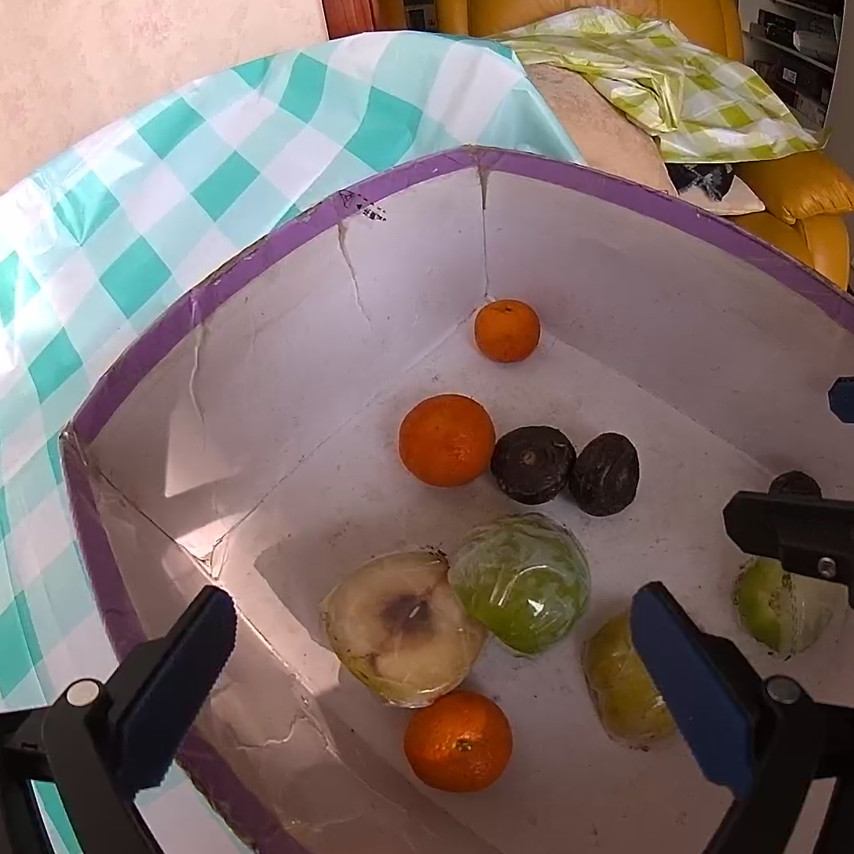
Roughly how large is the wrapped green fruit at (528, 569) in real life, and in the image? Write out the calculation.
Physical size ≈ 4.7 cm
Endpoints: (482, 624), (564, 528)
Size in pixels = √((564 - 482)² + (624 - 528)²) = 126 px
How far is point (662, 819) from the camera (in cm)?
14.5
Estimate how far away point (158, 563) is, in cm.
15.6
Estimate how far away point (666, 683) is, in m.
0.079
